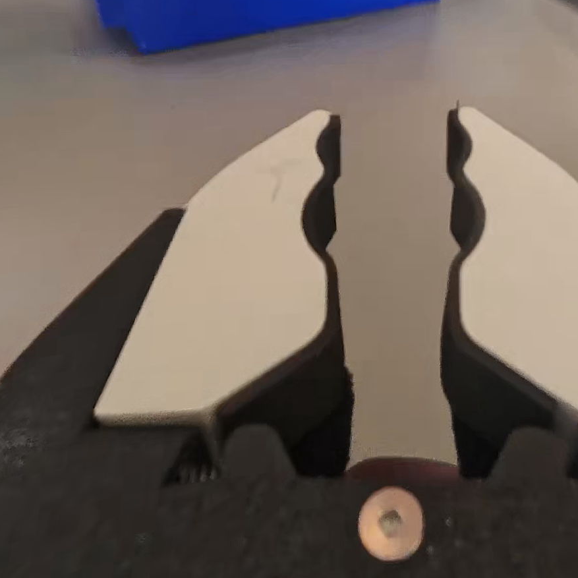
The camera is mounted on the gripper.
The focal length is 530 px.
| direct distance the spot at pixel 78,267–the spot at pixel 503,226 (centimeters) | 22.0 |
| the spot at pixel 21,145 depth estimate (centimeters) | 31.4 |
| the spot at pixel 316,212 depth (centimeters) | 9.6 |
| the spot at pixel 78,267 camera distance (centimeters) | 26.5 |
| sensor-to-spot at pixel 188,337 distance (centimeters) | 7.8 |
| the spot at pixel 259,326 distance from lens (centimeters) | 7.8 |
